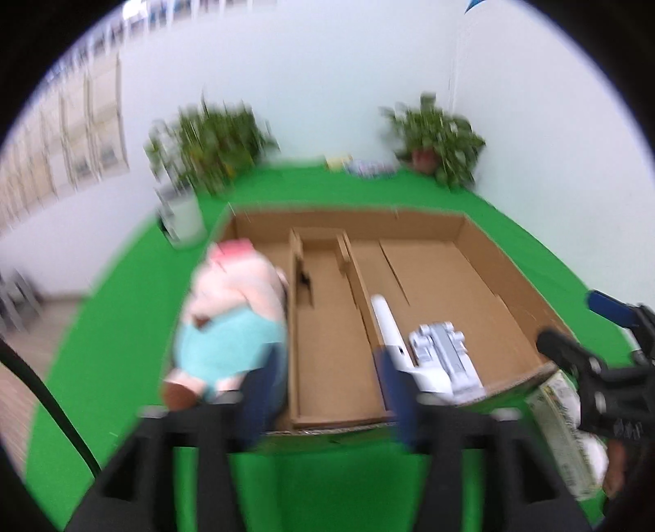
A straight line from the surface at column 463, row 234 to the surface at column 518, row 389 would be 33.8 centimetres long.
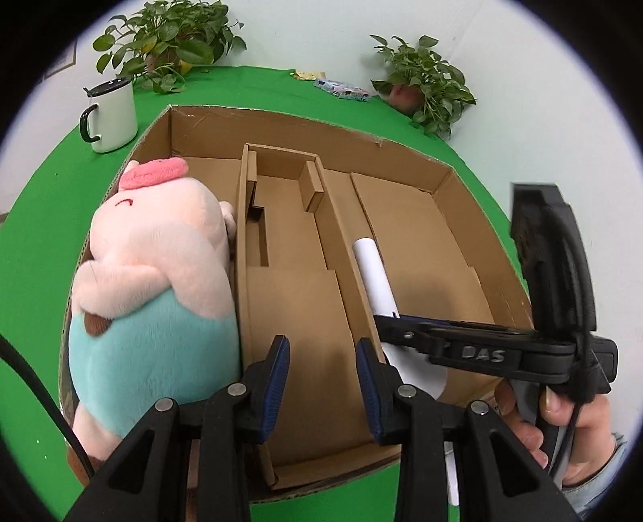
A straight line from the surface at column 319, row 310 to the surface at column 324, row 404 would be 6.2 centimetres long.
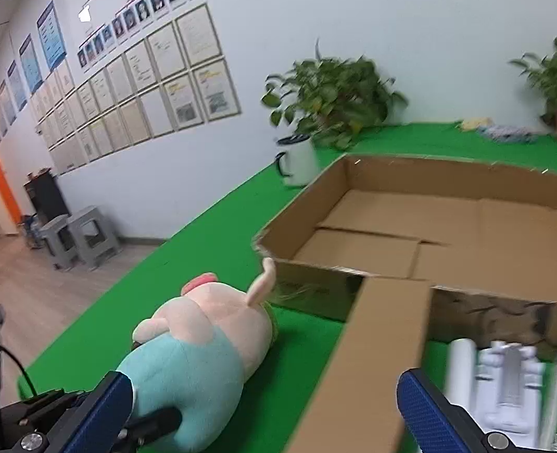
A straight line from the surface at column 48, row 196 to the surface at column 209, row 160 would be 228.6 centimetres long.
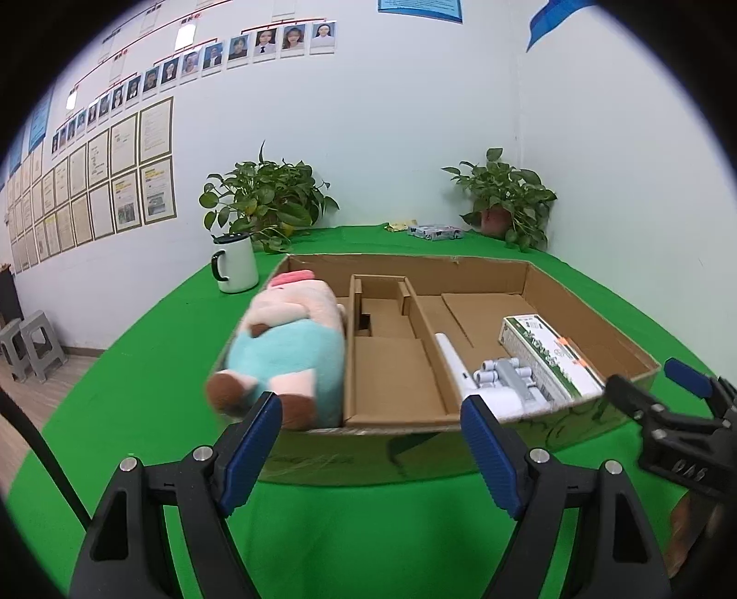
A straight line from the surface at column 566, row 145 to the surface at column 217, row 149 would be 142.0 centimetres long.
